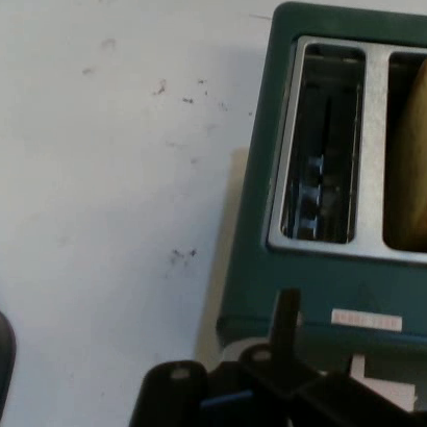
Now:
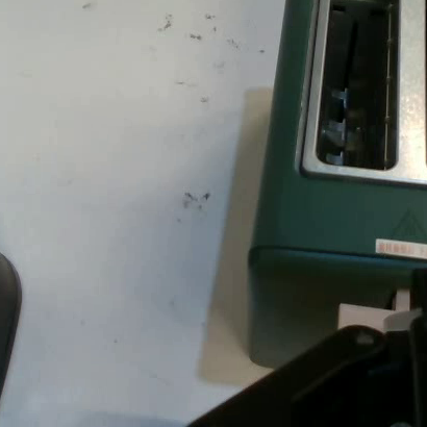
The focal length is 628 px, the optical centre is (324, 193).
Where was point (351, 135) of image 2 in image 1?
[327, 199]
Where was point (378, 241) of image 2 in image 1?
[334, 311]
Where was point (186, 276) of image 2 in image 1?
[171, 331]
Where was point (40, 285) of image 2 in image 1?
[32, 340]
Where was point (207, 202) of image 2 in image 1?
[193, 259]
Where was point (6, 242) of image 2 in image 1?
[3, 298]
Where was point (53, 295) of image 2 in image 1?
[45, 350]
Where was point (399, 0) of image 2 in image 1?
[364, 83]
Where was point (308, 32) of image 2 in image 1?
[280, 113]
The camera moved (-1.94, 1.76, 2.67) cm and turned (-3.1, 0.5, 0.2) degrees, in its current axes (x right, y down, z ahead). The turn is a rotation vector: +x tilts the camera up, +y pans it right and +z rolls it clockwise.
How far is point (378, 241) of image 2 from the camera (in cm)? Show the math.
Match in image 1: (334, 311)
Lens distortion: small
With the camera's turn undone = (334, 311) rotated by (3.1, -0.5, -0.2) degrees = (329, 276)
Disparity in x = 329 - 378 = -49 px
Pixels from centre = 329 - 324 = 5 px
Depth = (focal length * move right - pixels from centre * move ahead) / disparity = (628 * (-1.94) - 5 * 2.67) / (-49) = (-1218.32 - 13.35) / (-49) = -1231.67 / (-49) = 25.1 cm
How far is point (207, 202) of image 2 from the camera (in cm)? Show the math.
Match in image 1: (193, 259)
Lens distortion: small
With the camera's turn undone = (193, 259) rotated by (3.1, -0.5, -0.2) degrees = (188, 225)
Disparity in y = 225 - 202 = 23 px
Pixels from centre = 225 - 193 = 32 px
Depth = (focal length * move down - pixels from centre * move ahead) / disparity = (628 * 1.76 - 32 * 2.67) / 23 = (1105.28 - 85.44) / 23 = 1019.84 / 23 = 44.3 cm
